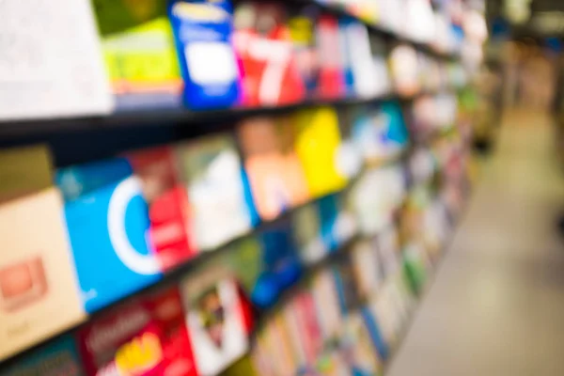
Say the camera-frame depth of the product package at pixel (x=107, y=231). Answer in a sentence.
The distance from the camera to the product package at pixel (x=107, y=231) is 1.38 m.

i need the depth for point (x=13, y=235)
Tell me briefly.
The z-distance from the camera to point (x=13, y=235) is 1.23 m.

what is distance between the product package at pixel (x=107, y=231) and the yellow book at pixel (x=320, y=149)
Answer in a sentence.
The direct distance between the product package at pixel (x=107, y=231) and the yellow book at pixel (x=320, y=149) works out to 0.88 m.

